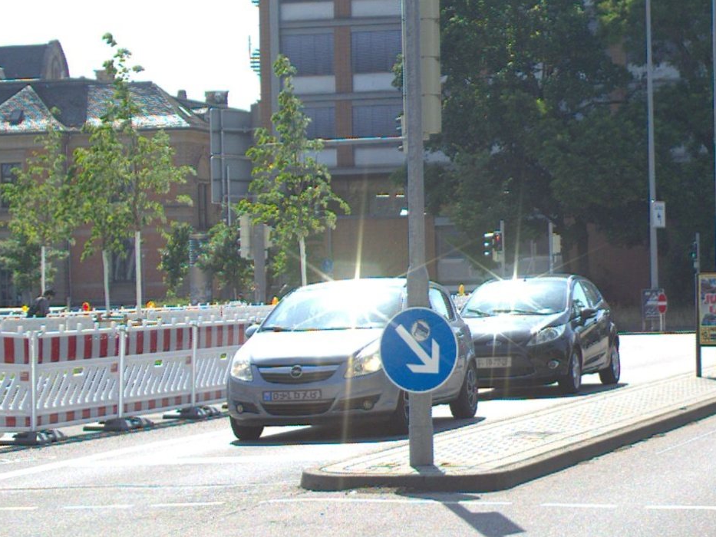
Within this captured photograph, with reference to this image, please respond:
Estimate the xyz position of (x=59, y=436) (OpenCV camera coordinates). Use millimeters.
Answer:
(-2878, 1603, 25404)

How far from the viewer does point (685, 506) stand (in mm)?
16650

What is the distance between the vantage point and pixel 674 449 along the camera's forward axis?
21.6 metres

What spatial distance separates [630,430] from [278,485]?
4141 mm

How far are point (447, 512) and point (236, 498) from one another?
2055 mm

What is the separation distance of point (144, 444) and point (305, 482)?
18.1ft

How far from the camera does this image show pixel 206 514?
16.6 metres

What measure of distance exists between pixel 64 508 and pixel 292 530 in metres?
2.67

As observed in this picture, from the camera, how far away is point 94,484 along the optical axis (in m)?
19.9

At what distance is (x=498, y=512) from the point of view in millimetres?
16229

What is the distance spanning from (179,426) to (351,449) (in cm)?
536

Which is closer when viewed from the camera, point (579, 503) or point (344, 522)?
point (344, 522)

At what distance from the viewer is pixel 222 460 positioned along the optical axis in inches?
859

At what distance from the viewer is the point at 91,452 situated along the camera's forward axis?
77.7 feet

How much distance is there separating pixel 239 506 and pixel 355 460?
4064 mm

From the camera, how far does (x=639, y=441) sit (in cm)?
2159

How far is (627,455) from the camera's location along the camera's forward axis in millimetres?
21043

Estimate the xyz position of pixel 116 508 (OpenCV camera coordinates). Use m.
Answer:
(-1.61, 1.58, 17.51)

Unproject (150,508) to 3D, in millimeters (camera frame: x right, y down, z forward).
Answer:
(-1373, 1577, 17422)
